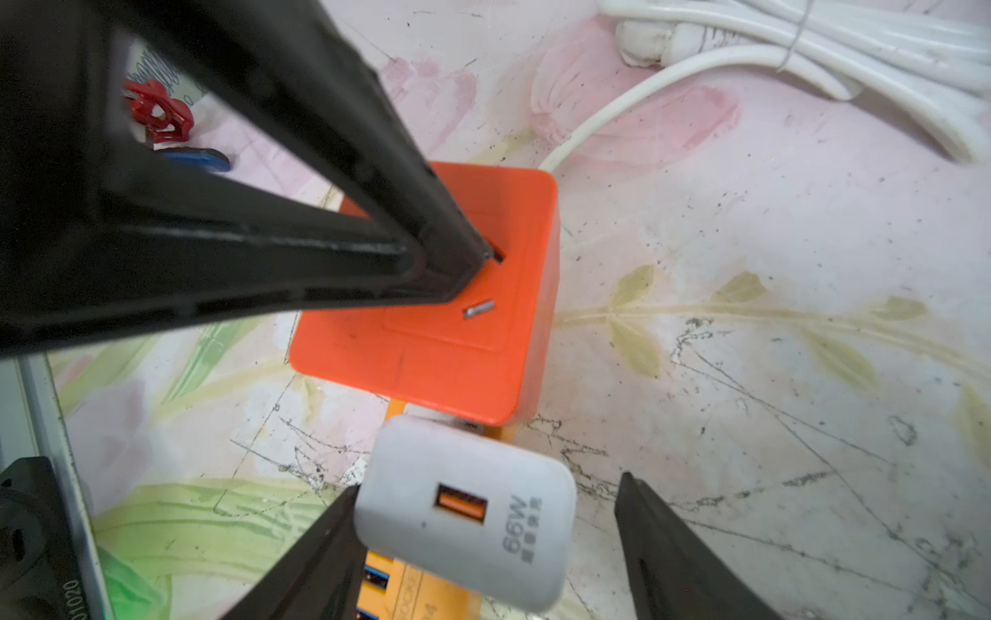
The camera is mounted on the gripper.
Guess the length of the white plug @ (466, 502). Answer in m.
about 0.049 m
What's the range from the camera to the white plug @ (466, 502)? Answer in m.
about 0.080 m
